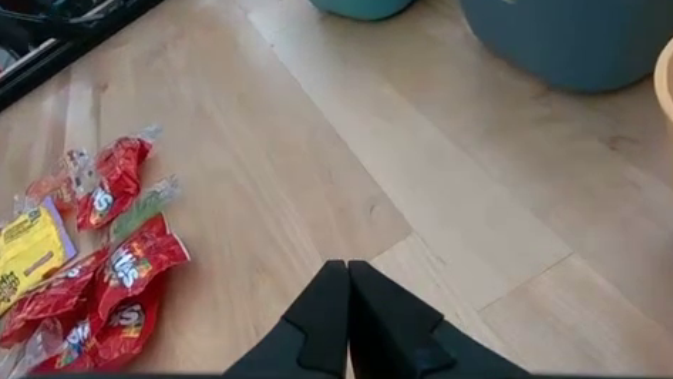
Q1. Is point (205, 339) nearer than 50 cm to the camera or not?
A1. Yes

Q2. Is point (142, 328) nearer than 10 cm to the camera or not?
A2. No

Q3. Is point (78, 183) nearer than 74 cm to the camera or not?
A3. Yes

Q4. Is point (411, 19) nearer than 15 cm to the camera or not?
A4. No

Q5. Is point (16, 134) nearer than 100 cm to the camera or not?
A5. Yes

